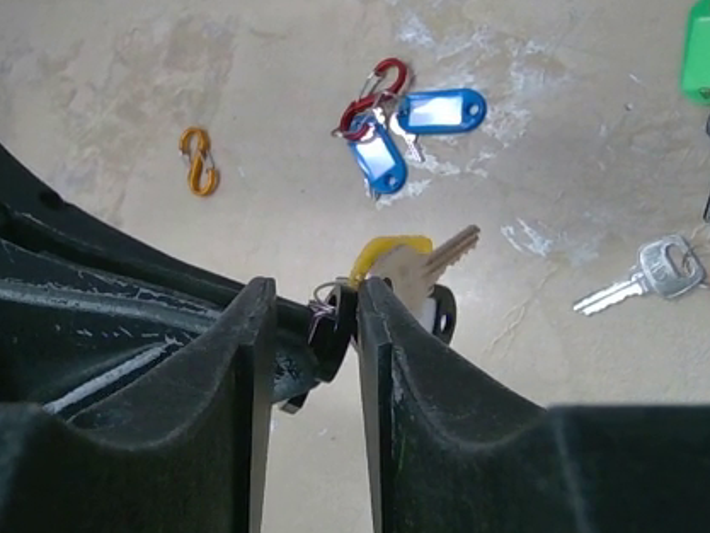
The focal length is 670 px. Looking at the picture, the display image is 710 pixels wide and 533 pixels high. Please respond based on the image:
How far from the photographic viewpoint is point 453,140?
0.340 m

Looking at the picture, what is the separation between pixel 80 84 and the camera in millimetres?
537

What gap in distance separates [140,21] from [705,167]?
1.349 feet

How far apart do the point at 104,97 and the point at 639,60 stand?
1.295 feet

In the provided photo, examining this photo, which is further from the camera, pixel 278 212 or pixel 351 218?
pixel 278 212

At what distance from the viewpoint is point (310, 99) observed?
396mm

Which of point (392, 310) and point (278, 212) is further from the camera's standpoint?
point (278, 212)

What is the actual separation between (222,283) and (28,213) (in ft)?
0.167

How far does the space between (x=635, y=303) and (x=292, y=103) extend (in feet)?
0.744

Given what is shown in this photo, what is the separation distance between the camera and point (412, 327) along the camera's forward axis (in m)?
0.111

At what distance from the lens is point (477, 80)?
33.6 cm

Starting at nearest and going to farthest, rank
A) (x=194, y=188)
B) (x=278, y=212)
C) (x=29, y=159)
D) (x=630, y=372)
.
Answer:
(x=630, y=372) → (x=278, y=212) → (x=194, y=188) → (x=29, y=159)

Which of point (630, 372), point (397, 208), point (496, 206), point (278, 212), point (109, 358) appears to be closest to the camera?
point (109, 358)

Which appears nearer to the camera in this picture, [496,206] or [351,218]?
[496,206]

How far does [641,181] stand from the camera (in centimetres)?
28.9

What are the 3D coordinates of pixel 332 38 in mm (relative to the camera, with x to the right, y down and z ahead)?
(-13, -136, 391)

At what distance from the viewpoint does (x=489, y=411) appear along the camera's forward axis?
0.078 metres

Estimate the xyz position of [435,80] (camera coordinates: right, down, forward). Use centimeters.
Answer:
(4.2, -9.8, 34.9)

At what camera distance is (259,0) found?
428mm

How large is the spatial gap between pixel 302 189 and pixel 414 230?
81 mm

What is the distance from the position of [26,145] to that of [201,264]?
10.31 inches

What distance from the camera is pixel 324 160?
0.385 meters

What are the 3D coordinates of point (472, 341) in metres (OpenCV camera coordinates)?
(0.056, 0.035, 0.325)
